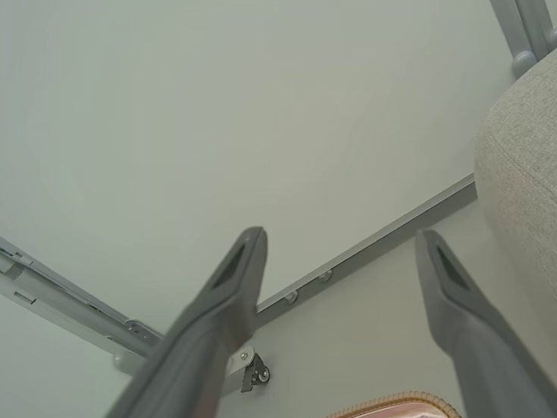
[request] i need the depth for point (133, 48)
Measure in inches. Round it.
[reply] Roughly 23 inches from the viewpoint.
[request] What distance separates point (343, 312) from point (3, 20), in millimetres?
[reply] Estimated: 760 millimetres.
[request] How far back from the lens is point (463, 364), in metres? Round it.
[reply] Close to 0.07 metres.
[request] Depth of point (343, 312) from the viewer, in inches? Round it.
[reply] It's about 31 inches away.
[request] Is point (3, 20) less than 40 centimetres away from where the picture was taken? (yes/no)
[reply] no
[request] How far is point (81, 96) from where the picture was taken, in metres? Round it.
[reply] It's 0.63 metres away.
